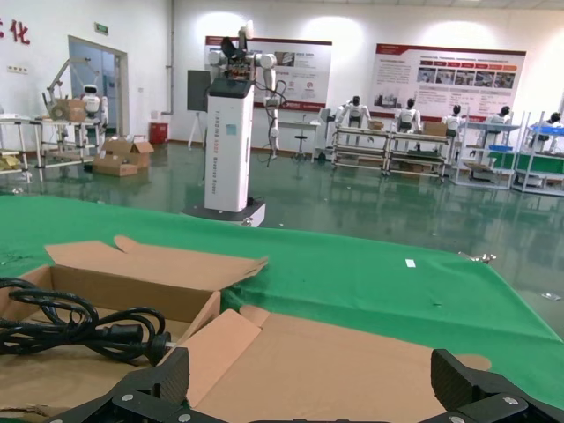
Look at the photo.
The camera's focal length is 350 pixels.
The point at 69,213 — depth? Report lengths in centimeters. Approx. 82.4 cm
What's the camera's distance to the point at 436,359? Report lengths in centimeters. Approx. 14.5 cm
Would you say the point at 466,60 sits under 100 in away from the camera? No
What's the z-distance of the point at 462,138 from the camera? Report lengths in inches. Approx. 213.3 in
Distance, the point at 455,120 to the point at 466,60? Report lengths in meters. Approx. 1.152 m
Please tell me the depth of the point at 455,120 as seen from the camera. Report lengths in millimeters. Approx. 5332 mm
